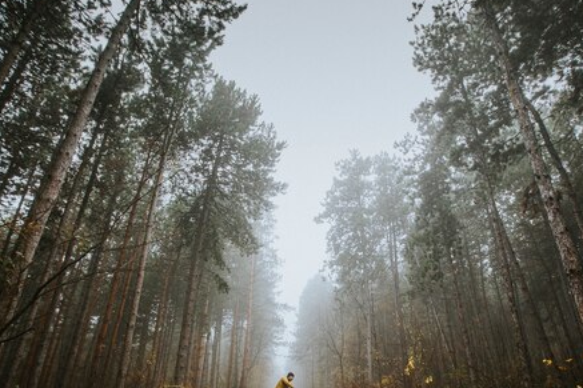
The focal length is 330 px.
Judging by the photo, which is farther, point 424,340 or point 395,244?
point 395,244

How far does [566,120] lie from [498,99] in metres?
3.93

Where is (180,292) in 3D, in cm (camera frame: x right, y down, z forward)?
(-734, 670, 2212)

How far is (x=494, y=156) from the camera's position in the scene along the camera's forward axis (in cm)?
1191

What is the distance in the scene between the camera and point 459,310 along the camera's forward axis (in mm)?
14056

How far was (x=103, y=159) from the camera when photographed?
13655mm

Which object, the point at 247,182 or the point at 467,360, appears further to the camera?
the point at 247,182

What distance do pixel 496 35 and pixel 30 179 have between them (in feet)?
61.9

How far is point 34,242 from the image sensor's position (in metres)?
6.65

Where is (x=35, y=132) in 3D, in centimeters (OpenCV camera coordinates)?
(-989, -231, 1361)

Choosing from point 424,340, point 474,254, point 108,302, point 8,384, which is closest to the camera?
point 8,384

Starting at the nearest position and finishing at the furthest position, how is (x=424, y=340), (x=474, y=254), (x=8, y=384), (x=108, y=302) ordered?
(x=8, y=384) → (x=108, y=302) → (x=424, y=340) → (x=474, y=254)

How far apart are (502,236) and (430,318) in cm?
1536

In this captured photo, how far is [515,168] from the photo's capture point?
63.6ft

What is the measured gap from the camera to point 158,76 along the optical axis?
1046 cm

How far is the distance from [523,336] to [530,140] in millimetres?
7519

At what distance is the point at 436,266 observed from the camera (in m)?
15.1

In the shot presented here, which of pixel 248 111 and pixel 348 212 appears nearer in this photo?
pixel 248 111

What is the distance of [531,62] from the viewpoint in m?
11.2

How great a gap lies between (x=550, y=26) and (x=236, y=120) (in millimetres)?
12412

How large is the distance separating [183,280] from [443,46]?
19.7m

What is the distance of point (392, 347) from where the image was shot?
24.7 m

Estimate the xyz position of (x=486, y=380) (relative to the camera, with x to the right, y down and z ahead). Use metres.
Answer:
(7.32, 7.01, 11.49)
